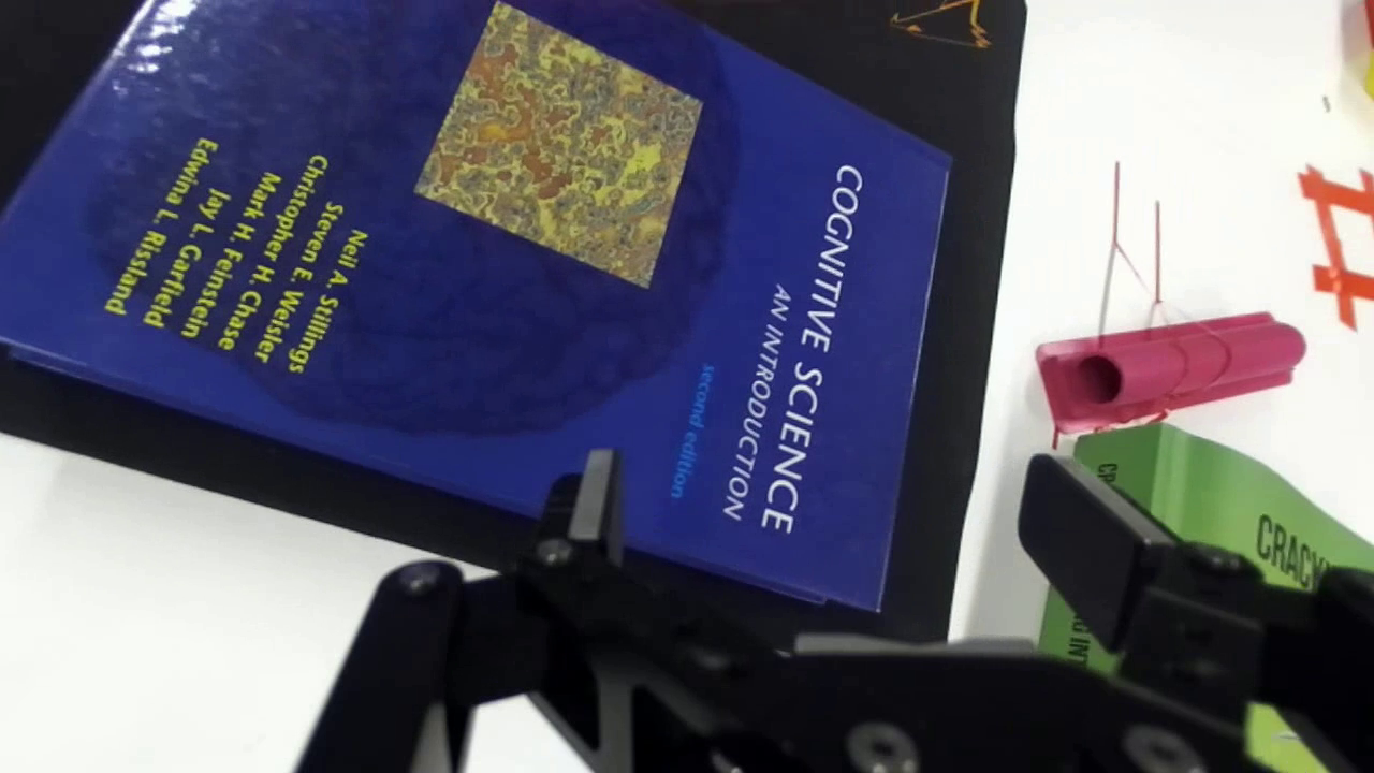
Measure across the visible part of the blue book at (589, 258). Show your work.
True size ≈ 25.9 cm
Edges: (76, 105), (918, 357)
Size in pixels = √((918 − 76)² + (357 − 105)²) = 879 px
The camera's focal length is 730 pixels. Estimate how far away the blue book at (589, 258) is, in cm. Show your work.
Depth = focal length × true size ÷ size in pixels = 730 × 25.9 ÷ 879 = 21.5 cm
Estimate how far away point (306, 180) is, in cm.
20.2
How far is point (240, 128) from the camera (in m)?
0.199
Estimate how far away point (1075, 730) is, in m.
0.076
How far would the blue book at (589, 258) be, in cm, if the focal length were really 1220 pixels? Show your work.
Depth = focal length × true size ÷ size in pixels = 1220 × 25.9 ÷ 879 = 35.9 cm
